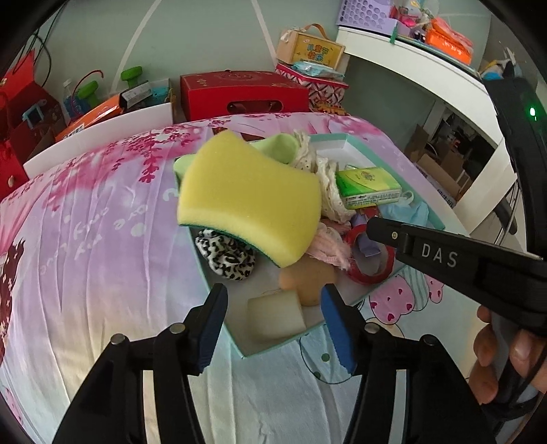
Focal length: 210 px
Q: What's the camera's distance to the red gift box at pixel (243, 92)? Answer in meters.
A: Approximately 0.420 m.
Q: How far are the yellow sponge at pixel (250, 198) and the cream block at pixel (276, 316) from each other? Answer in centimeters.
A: Approximately 8.3 cm.
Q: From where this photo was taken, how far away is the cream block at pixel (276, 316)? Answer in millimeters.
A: Approximately 141 mm.
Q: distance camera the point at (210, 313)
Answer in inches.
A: Approximately 3.4 in.
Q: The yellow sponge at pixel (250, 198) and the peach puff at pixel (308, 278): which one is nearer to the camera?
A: The yellow sponge.
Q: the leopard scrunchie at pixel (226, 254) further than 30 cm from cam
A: No.
